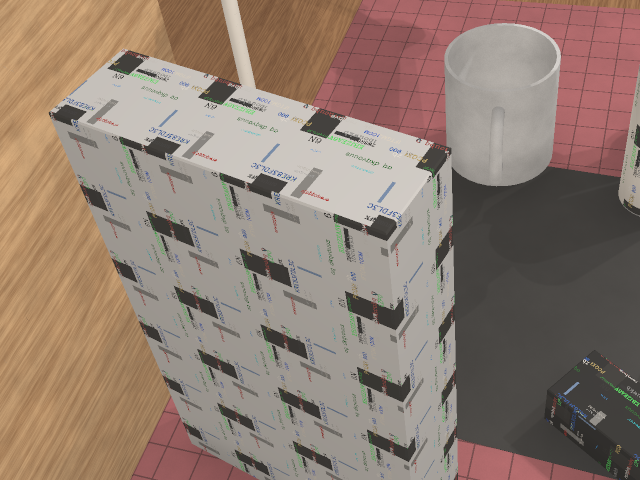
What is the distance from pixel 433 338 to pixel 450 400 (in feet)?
0.250

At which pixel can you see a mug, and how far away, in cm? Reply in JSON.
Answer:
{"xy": [501, 109], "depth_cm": 70.2}

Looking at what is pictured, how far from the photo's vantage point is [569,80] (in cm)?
85.2

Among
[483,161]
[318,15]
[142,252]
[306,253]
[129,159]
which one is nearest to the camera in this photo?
[306,253]

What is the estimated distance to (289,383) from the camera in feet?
1.561

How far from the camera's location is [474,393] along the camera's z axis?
0.632 metres

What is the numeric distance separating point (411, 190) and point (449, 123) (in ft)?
1.381

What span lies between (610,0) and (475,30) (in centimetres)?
155.8

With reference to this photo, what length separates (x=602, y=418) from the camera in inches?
22.32

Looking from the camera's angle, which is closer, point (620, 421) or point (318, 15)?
point (620, 421)

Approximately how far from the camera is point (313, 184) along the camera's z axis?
1.186ft

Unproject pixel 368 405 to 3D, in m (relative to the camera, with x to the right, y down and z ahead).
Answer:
(0.024, 0.081, 0.443)

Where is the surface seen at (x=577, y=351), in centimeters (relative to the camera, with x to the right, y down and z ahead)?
(18.4, 7.9, 64.5)

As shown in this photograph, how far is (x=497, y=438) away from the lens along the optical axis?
60.6 cm

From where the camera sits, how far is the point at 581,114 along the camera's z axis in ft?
2.681

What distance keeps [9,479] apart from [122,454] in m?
0.248

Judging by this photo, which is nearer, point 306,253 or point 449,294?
point 306,253

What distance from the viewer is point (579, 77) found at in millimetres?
853
